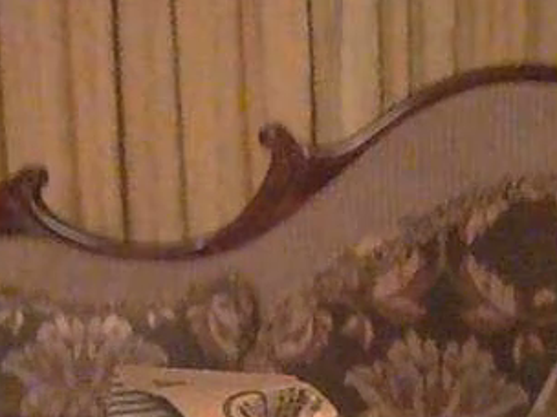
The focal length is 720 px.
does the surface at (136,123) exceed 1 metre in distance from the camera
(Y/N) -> Y
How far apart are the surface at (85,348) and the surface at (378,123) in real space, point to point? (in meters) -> 0.77 metres
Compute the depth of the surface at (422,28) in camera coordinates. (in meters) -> 2.02 metres
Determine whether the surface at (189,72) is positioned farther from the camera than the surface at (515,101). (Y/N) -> Y
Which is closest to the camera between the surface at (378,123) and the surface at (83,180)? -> The surface at (378,123)
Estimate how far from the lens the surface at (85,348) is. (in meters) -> 1.36 metres
